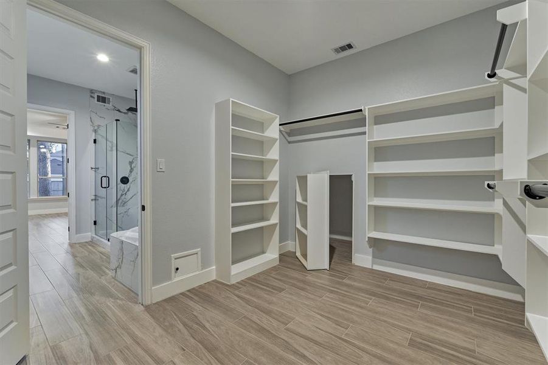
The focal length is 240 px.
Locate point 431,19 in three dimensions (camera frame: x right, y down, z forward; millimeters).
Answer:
(1682, -1743, 2518)

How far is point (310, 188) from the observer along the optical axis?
2932mm

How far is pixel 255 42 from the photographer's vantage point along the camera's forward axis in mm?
2975

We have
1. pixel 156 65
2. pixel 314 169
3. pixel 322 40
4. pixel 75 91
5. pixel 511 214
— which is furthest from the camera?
pixel 75 91

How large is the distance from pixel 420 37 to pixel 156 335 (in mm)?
3869

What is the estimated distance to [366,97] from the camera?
3.06m

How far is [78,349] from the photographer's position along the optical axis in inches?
60.4

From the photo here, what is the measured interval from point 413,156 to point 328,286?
1757mm

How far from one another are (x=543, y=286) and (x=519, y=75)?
4.84 feet

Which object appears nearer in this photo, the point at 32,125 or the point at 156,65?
the point at 156,65

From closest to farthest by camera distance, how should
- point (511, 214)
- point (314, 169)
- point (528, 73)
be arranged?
point (528, 73)
point (511, 214)
point (314, 169)

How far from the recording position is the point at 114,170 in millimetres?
4258

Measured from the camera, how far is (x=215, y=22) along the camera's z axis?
2.57 metres

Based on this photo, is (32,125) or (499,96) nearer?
(499,96)

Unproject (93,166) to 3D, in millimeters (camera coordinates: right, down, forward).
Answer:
(-3337, -287, 4371)

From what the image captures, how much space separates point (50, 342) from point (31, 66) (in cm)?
393

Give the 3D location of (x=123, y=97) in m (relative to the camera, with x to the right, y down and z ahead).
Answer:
(-2.97, -1.68, 4.66)

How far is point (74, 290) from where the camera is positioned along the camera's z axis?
7.72 feet

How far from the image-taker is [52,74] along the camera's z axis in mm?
3740

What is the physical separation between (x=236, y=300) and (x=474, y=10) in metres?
3.68

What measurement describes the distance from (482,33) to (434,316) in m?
2.74

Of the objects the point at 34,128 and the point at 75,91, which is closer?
the point at 75,91

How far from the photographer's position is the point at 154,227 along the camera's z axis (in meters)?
2.16
